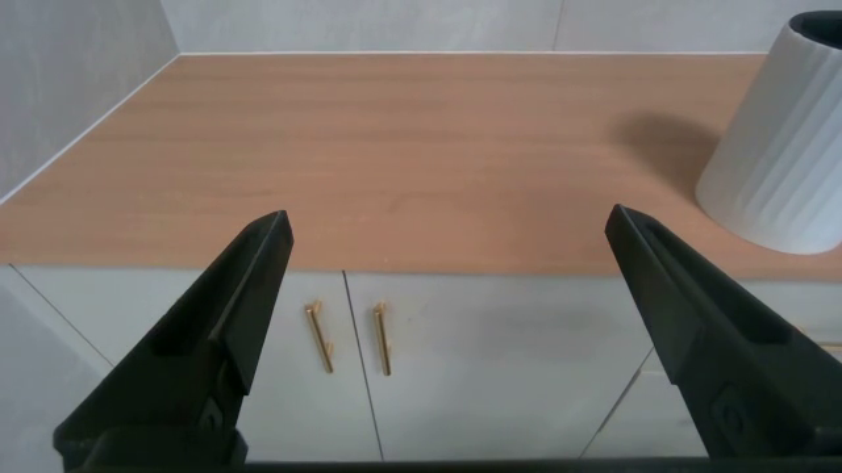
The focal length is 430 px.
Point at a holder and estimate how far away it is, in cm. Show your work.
Location: (776, 145)
Endpoints: (768, 53), (768, 247)
Size in the image = 247 - 53 = 194 px
True size ≈ 19.6 cm
Distance from the camera = focal length · true size / size in the image = 430 · 19.6 / 194 = 43.4 cm
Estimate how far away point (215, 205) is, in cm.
52.0
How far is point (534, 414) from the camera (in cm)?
77.2
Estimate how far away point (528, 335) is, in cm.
55.6
